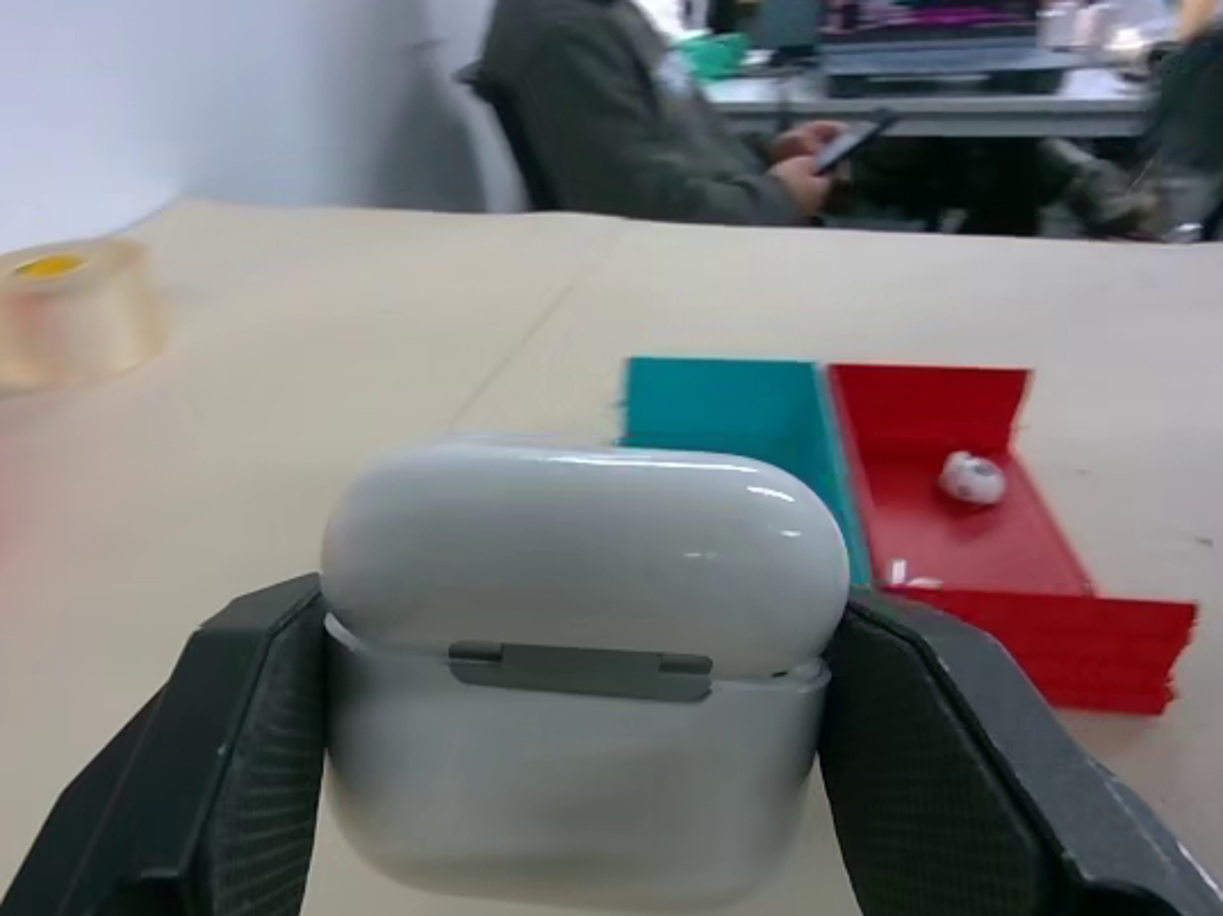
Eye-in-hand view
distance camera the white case 3.3 inches from the camera.
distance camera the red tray 13.2 inches from the camera.
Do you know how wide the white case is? Somewhere near 1.9 inches.
